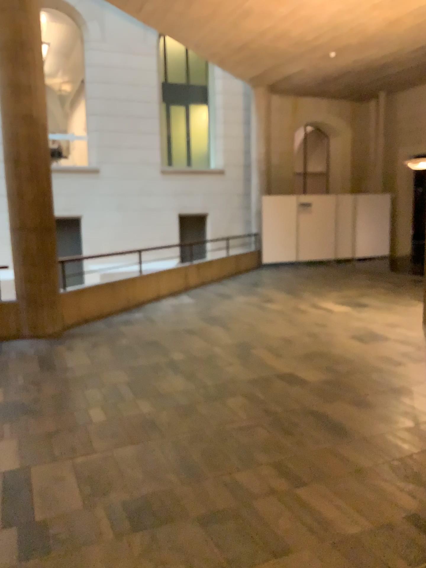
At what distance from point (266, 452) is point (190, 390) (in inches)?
47.8

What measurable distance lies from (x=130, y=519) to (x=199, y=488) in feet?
1.42

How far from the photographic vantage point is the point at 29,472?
115 inches

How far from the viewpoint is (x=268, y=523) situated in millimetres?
2381

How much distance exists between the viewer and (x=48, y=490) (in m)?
2.72

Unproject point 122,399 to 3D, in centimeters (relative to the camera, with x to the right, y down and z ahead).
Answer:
(-76, 97, 400)

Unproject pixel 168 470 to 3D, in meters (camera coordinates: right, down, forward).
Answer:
(-0.27, 1.14, 2.90)

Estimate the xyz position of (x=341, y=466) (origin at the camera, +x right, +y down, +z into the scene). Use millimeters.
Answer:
(767, 1103, 2883)

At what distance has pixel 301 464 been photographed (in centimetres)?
293

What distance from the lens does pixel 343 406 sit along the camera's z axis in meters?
3.76

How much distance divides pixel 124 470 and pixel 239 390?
57.4 inches

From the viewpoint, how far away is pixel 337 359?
4.82m

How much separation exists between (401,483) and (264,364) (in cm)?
218

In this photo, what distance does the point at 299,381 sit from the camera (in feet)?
14.1

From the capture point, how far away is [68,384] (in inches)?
172

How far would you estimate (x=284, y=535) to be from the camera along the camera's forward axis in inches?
90.4
